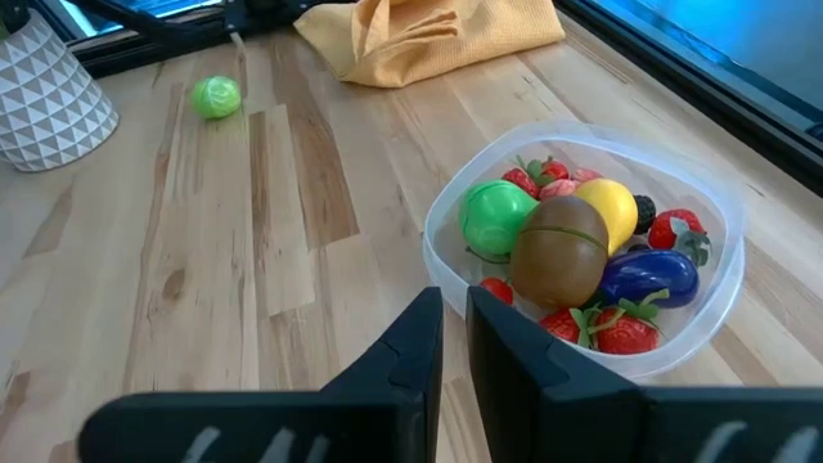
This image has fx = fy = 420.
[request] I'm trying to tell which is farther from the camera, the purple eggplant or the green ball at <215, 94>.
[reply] the green ball
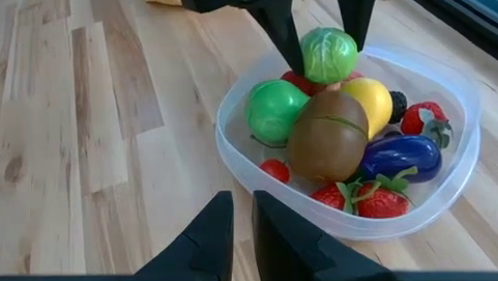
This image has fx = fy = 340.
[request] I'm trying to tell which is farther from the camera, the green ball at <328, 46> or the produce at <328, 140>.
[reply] the green ball
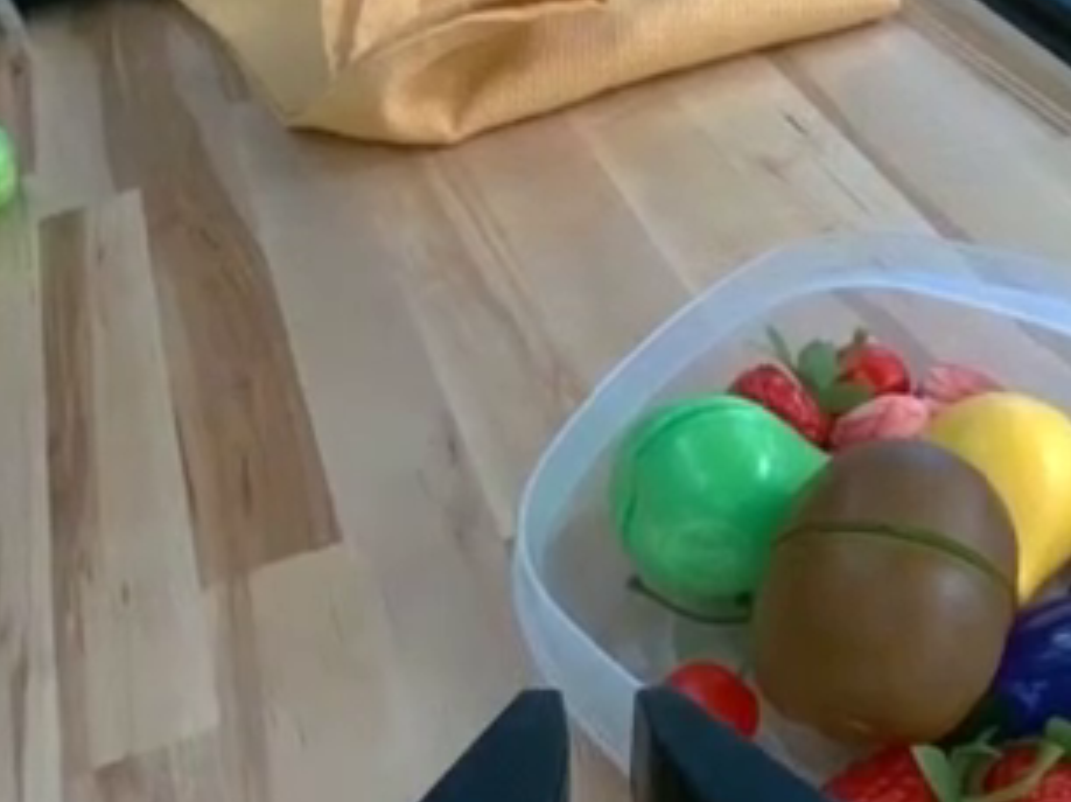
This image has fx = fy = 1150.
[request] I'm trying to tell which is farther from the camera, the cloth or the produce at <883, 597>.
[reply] the cloth
